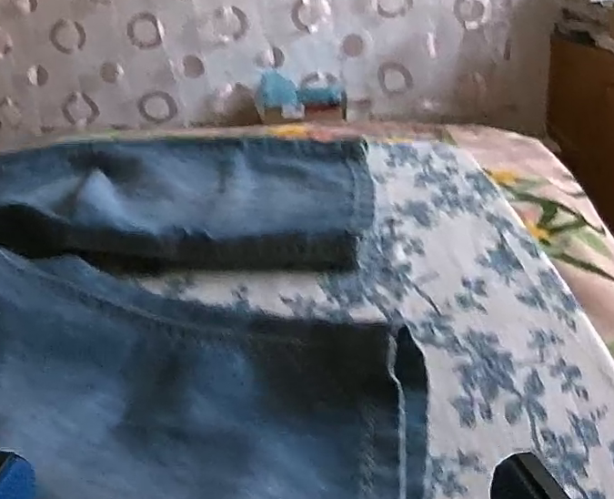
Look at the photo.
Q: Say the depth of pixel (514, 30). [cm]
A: ~199 cm
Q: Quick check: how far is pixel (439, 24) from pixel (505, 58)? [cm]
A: ~28 cm
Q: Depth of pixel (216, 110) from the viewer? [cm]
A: ~221 cm
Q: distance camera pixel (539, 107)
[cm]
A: ~210 cm
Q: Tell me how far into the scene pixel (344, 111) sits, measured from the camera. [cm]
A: ~199 cm
